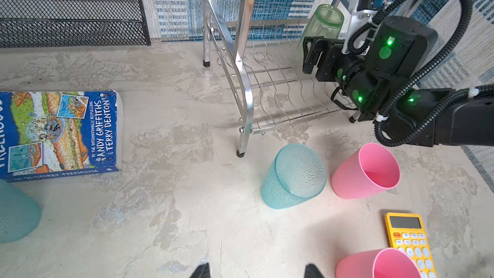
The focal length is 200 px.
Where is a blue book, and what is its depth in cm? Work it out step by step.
Position in the image: (47, 135)
Edges: (49, 92), (49, 177)
Apparent span = 177 - 92 = 85 px
True span ≈ 13.4 cm
Distance from the camera = focal length * true span / apparent span = 200 * 13.4 / 85 = 31.5 cm
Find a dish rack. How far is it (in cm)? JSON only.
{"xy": [280, 97], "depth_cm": 49.0}
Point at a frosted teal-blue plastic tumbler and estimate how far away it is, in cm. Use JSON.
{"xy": [17, 223], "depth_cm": 25.6}
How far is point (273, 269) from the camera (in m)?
0.33
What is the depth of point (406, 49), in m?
0.27
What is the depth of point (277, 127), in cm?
45.2
